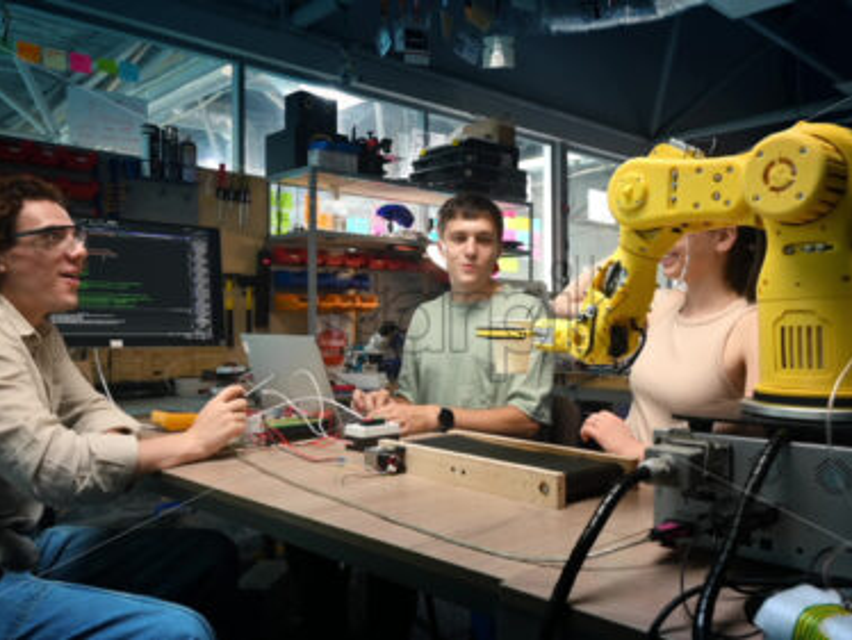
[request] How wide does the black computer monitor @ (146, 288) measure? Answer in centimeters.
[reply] Approximately 46 centimetres
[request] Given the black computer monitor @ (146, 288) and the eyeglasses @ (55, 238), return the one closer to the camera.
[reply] The eyeglasses
